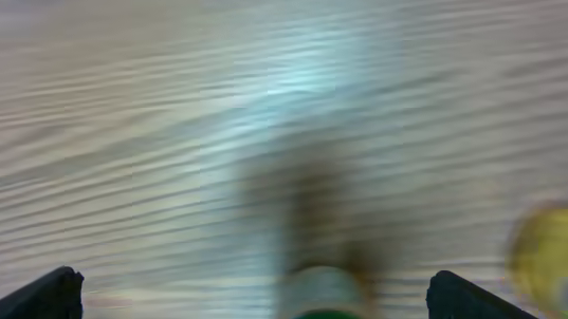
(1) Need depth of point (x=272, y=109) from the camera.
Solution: Its depth is about 22 cm.
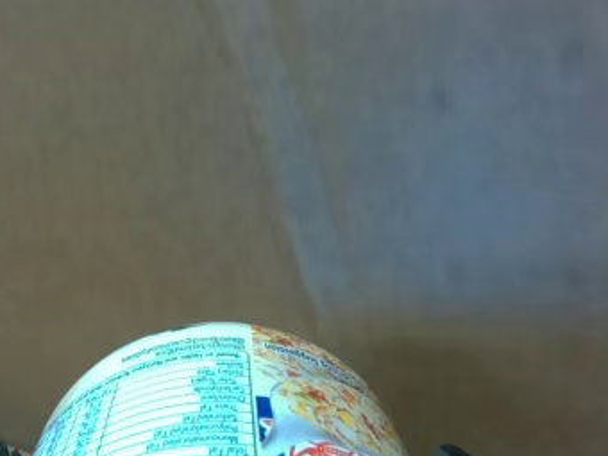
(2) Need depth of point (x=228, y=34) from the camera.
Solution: Its depth is about 15 cm.
